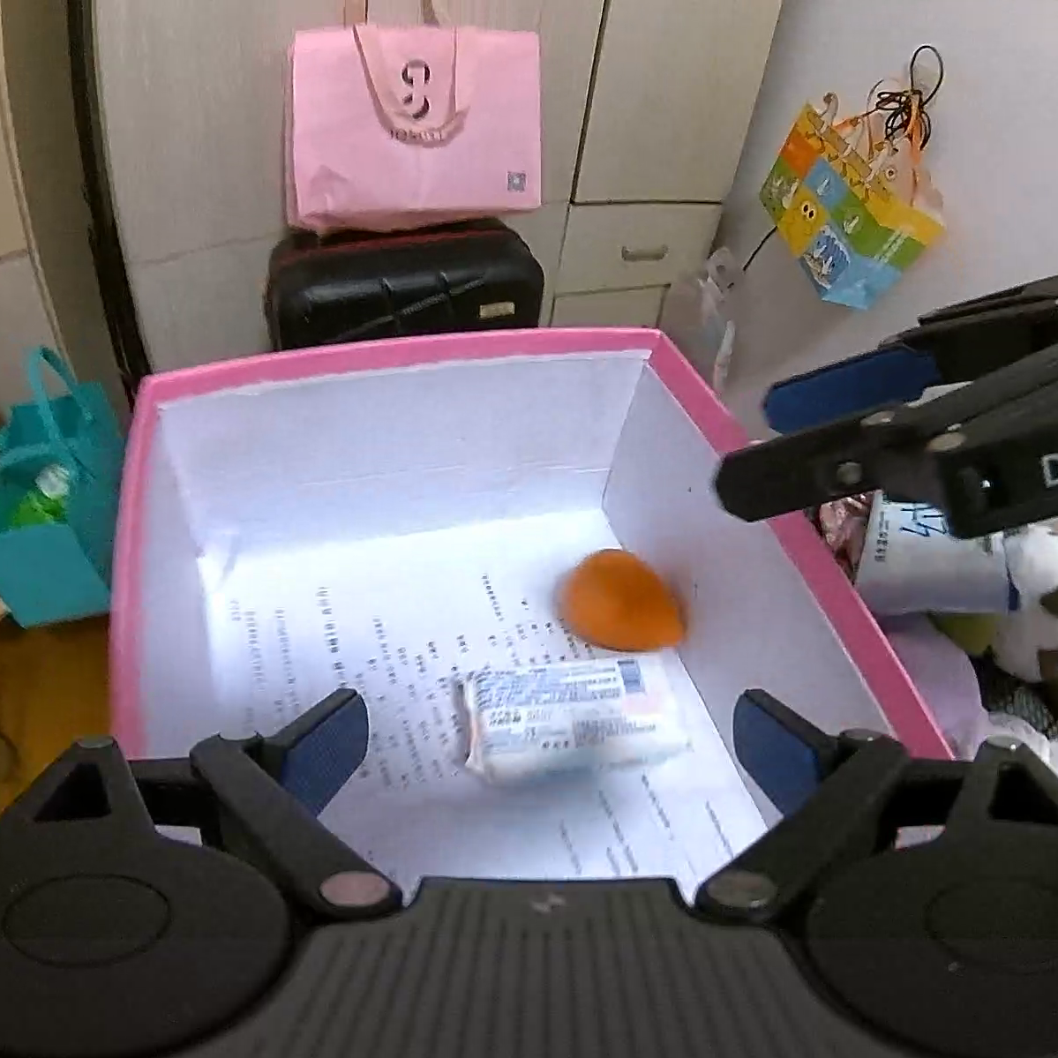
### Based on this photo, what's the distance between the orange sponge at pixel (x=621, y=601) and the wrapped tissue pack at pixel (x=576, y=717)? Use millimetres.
55 mm

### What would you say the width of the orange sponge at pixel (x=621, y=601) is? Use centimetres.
5.1 cm

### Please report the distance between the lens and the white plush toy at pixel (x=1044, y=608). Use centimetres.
27.3 cm

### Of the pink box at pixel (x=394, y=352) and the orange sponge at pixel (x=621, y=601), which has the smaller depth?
the pink box

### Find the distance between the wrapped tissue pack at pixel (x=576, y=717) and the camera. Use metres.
0.241 m

